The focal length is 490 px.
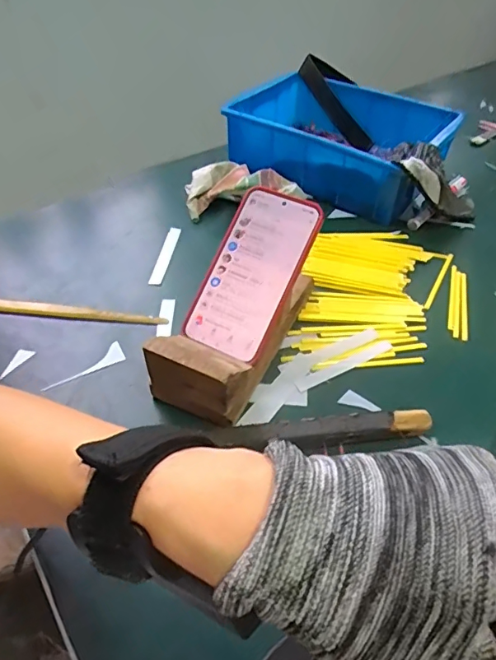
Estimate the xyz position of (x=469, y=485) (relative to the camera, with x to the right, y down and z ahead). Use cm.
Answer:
(6.6, 4.6, 14.5)

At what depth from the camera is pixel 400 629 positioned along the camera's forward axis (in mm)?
128

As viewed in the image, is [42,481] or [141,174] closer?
[42,481]

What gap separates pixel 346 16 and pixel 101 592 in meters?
1.855

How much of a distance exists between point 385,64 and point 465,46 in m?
0.285

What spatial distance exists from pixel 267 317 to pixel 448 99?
877 millimetres

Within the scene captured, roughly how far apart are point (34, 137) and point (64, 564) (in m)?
1.081

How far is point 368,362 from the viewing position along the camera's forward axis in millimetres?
473

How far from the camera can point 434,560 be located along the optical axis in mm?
130

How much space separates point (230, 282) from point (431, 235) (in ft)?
1.005

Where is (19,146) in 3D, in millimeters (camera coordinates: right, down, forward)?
(-534, -430, 1147)

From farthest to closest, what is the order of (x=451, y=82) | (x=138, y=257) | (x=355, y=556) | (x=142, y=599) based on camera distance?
(x=451, y=82) > (x=138, y=257) > (x=142, y=599) > (x=355, y=556)

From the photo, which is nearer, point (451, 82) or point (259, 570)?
point (259, 570)

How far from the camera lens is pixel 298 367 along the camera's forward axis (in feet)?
1.538

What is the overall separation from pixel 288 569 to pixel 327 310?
0.403 meters

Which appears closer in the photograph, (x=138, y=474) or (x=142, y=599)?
(x=138, y=474)

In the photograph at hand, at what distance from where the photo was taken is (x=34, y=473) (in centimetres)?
20.8

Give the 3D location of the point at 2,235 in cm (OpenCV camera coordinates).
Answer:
(-29.6, -11.4, 59.1)

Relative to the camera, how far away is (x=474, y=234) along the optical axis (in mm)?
626

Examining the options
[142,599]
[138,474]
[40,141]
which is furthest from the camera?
[40,141]

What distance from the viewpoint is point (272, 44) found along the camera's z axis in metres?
1.640

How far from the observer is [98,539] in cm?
16.7

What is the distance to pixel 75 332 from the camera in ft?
1.629
